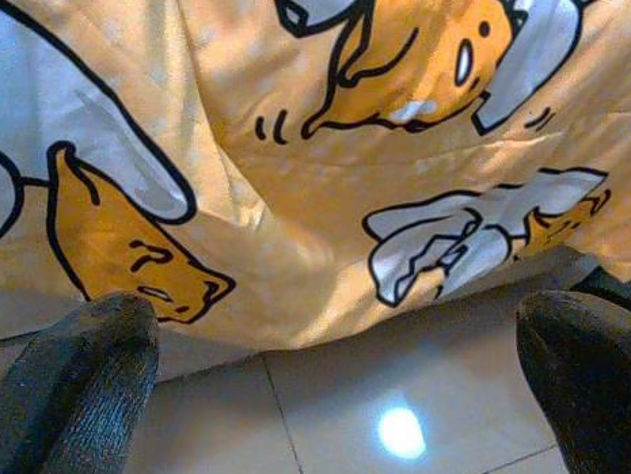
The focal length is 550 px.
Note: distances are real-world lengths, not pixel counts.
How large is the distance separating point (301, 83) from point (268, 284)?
5.86 inches

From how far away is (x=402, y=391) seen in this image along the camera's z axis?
81.8cm

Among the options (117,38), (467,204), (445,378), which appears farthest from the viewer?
(445,378)

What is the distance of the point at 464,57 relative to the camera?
0.377m

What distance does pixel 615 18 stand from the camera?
16.43 inches

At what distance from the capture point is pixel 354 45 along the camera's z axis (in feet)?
1.093

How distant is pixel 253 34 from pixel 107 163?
0.113 metres

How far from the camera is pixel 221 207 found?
334 mm

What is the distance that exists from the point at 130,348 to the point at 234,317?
1.125 feet

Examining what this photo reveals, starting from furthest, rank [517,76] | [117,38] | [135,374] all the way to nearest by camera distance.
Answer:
1. [517,76]
2. [117,38]
3. [135,374]

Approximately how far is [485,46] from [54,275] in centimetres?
33.7

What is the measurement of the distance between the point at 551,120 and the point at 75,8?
13.88 inches

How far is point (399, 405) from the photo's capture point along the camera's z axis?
80.7 centimetres

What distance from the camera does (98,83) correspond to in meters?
0.292

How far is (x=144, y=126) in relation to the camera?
30.2 cm

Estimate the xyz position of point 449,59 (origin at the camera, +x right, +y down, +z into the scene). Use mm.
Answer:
(88, -117, 374)

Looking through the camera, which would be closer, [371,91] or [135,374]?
[135,374]

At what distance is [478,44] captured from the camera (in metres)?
0.379

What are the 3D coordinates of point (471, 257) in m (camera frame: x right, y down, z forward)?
(0.162, 0.022, 0.584)

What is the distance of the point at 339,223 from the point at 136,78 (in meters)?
0.235

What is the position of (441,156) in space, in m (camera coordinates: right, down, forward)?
(0.099, -0.063, 0.444)

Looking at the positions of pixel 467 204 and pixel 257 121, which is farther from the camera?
pixel 467 204

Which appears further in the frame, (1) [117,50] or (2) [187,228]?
(2) [187,228]
